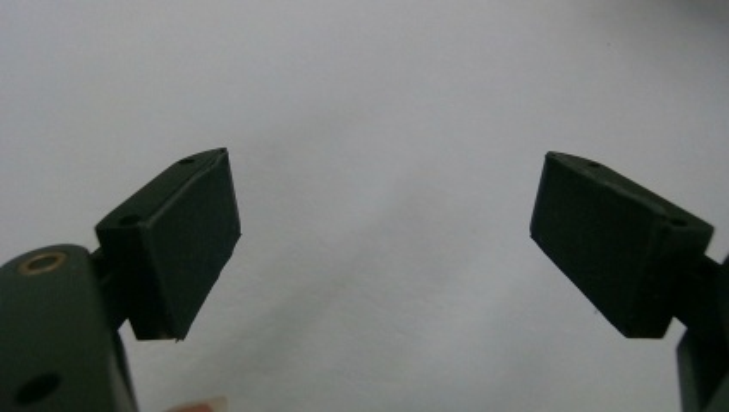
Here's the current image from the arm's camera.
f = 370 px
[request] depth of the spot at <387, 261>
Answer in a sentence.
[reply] It's about 161 mm away.
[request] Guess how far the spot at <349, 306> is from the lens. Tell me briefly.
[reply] Maybe 150 mm.
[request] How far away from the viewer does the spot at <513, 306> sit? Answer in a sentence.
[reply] The spot at <513, 306> sits about 157 mm away.
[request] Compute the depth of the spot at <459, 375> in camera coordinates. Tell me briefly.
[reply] About 142 mm.
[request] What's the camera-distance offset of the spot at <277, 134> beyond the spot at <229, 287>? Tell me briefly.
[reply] 37 mm more distance.
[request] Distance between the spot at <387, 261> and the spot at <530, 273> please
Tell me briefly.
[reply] roughly 64 mm
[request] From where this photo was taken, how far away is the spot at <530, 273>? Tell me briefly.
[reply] Around 164 mm.
